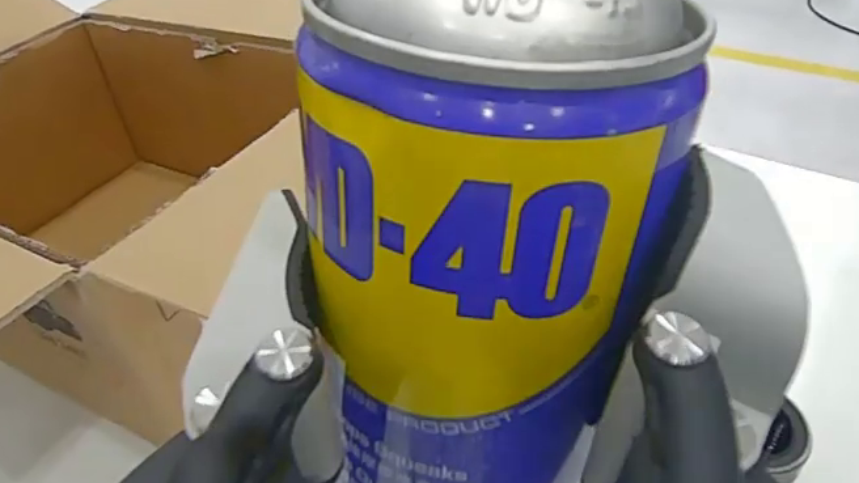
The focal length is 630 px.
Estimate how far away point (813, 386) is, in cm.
38.0
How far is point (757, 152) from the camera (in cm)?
175.8
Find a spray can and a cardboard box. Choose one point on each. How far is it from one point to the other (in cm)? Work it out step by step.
Spray can: at (503, 79), depth ~ 7.5 cm
Cardboard box: at (13, 176), depth ~ 52.8 cm
Difference in the image plane ~ 37.3 cm
Depth difference = 52.8 - 7.5 = 45.3 cm
Straight-line distance = sqrt(difference in the image plane**2 + depth difference**2) = sqrt(37.3**2 + 45.3**2) = 58.7 cm
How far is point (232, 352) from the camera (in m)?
0.09
